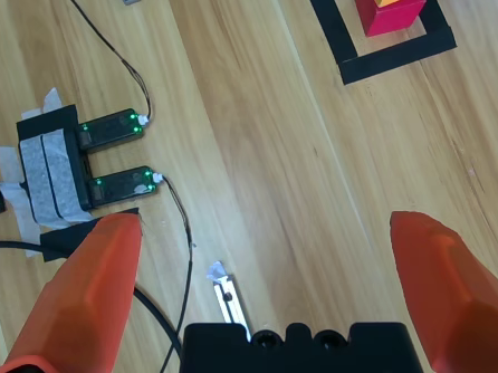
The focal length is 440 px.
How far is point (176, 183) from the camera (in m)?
0.37
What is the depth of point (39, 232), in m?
0.37
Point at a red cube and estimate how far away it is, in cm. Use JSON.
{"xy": [396, 16], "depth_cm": 34.7}
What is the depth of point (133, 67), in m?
0.39
